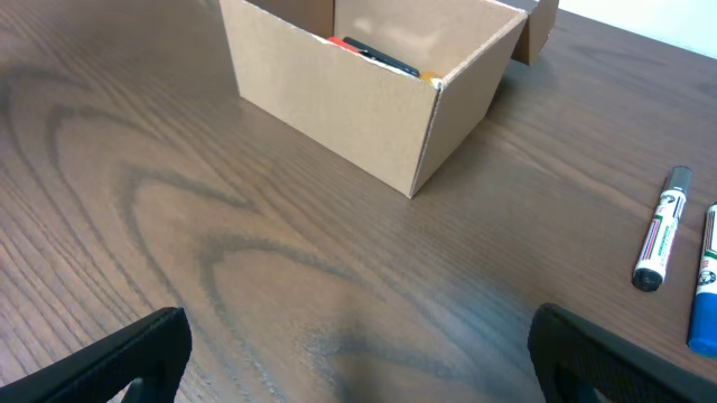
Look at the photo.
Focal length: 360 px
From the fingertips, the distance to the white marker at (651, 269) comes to 9.4 inches.
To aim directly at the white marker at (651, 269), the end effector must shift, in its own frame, down.
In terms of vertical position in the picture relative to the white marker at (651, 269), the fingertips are further down.
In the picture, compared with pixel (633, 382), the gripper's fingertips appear higher.
